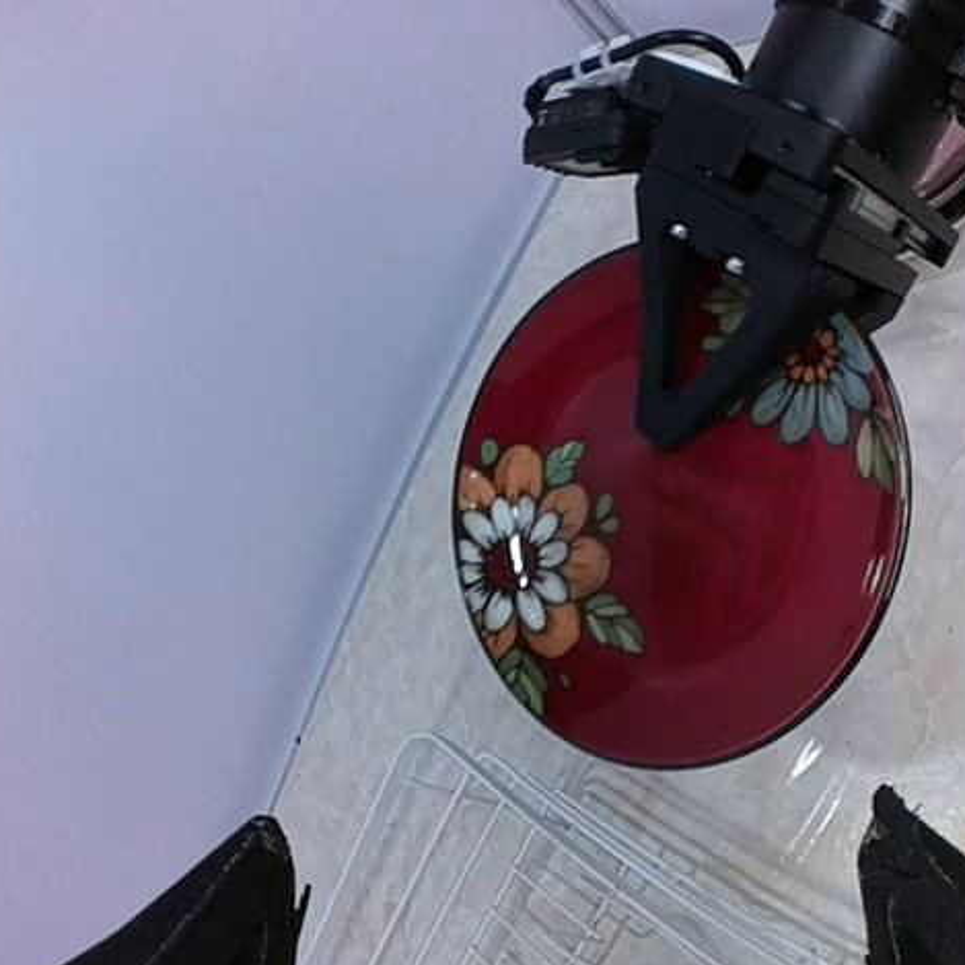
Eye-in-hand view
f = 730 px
Does going left move the gripper toward the dish rack near <484, 875>? (Y/N)
Y
In terms of the image's left and right, which way does the dish rack near <484, 875> go to reach the dark red plate near <671, 605>?
right
does moving the dark red plate near <671, 605> to the dish rack near <484, 875> mean bringing it closer to the camera or farther from the camera?
farther
